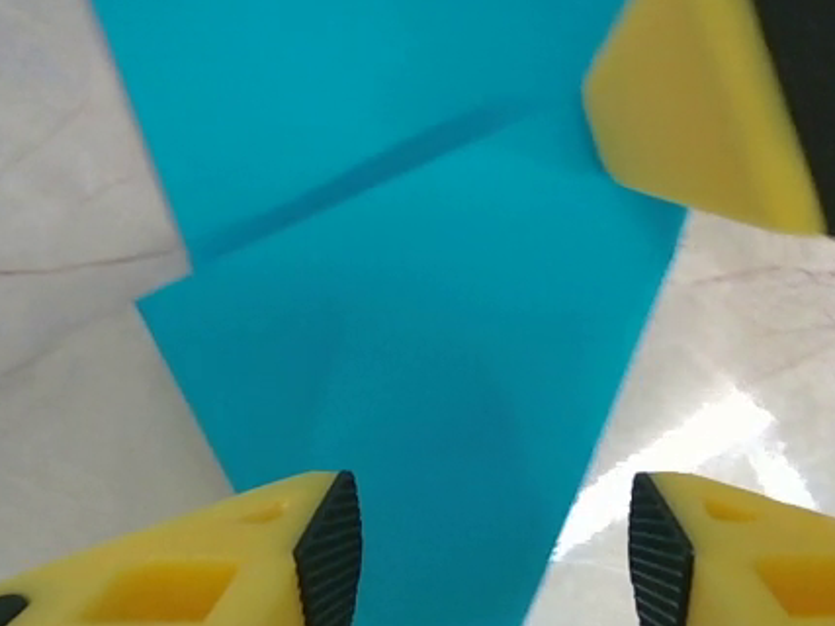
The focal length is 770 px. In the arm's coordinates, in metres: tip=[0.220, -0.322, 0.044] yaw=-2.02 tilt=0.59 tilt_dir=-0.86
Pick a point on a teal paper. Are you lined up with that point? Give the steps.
Teal paper: at (388, 341)
Where the gripper would land: (448, 463)
Offset right in the image ≈ -0.009 m
Offset up in the image ≈ 0.019 m
Image right, in the arm's axes = (cos(yaw), sin(yaw)) = (cos(-2.02), sin(-2.02)) = (-0.434, -0.901)
Image up, in the arm's axes = (-sin(yaw), cos(yaw)) = (0.901, -0.434)
Move = offset right × image right + offset up × image up = -0.009 × (-0.434, -0.901) + 0.019 × (0.901, -0.434) = (0.021, 0.000) m
New position = tip + move = (0.220, -0.322) + (0.021, 0.000) = (0.241, -0.322) m
Length of the move = √(0.021² + 0.000²) = 0.021 m
Lined up (within 0.02 m)? 0.021 ≥ 0.02, so no
